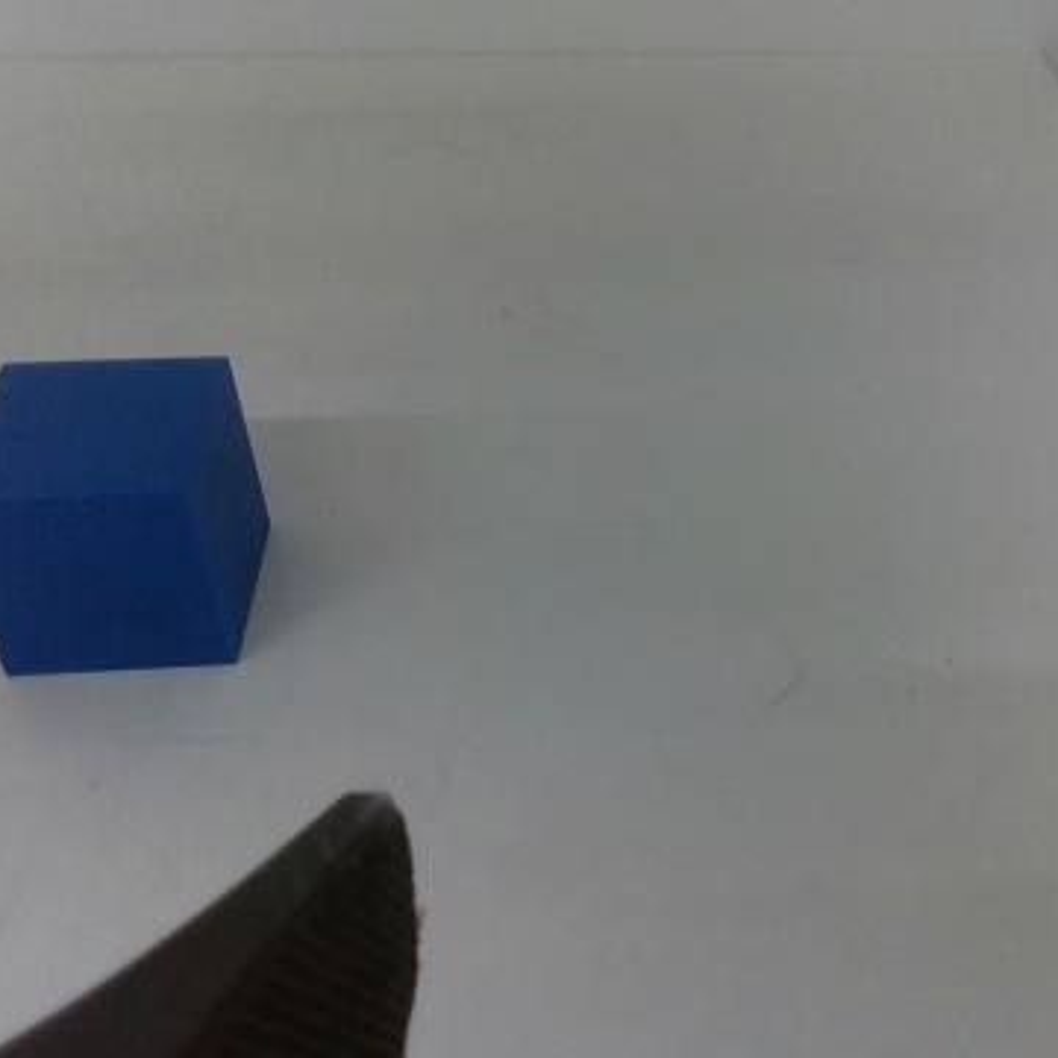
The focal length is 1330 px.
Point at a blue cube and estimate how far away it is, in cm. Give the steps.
Location: (101, 515)
Edge pixels: (92, 363), (107, 668)
Size in the image = √((107 - 92)² + (668 - 363)²) = 305 px
True size ≈ 6.9 cm
Depth = focal length · true size / size in the image = 1330 · 6.9 / 305 = 30.1 cm
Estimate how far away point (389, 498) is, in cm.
35.4
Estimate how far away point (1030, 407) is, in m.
0.393
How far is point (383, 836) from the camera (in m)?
0.106
